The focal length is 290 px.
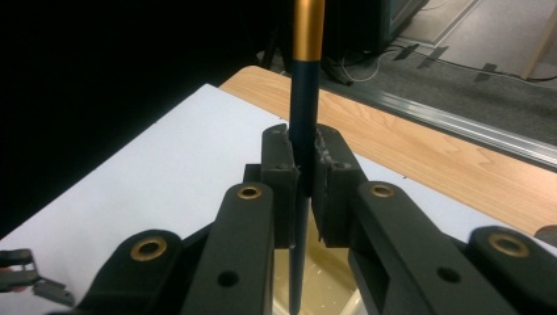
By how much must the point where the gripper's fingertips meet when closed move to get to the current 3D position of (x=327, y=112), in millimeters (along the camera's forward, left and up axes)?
(348, -71, 79)

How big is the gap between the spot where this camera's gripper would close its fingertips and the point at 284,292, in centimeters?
19.2

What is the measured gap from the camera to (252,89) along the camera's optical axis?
54.1 cm

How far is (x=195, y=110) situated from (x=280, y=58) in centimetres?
121.5

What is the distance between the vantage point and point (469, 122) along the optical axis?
118.9 centimetres

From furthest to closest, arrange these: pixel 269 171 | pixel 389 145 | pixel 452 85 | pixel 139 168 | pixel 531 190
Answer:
pixel 452 85 > pixel 139 168 > pixel 389 145 > pixel 531 190 > pixel 269 171

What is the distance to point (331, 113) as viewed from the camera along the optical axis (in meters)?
0.455

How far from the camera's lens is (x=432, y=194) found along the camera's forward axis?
1.021 feet

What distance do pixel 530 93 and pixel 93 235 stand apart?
160.9 cm

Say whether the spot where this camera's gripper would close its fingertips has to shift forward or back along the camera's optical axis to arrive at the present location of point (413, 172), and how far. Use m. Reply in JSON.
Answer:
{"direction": "forward", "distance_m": 0.245}

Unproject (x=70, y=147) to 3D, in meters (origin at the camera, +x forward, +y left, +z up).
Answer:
(0.691, 0.507, 0.023)

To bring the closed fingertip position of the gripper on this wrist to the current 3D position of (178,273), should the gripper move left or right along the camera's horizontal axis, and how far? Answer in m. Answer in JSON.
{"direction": "left", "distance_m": 0.029}

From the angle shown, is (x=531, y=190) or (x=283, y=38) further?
(x=283, y=38)

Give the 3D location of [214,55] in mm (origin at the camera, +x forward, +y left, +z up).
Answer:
(986, 219, 351)

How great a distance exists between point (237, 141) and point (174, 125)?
0.447 ft

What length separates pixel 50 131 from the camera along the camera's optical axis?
0.655 m

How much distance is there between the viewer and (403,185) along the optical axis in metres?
0.326

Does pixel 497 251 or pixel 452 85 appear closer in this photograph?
pixel 497 251

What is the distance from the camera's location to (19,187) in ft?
2.092

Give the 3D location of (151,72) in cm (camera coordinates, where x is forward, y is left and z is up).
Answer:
(80.5, 35.7, 23.9)

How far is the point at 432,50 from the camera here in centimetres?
153.7

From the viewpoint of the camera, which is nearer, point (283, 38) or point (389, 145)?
point (389, 145)

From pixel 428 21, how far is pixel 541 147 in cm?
103.0

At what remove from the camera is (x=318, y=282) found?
28.3cm

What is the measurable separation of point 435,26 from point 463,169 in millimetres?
1688

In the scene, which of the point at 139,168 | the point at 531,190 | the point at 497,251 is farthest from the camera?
the point at 139,168

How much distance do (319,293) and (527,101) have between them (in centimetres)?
140.9
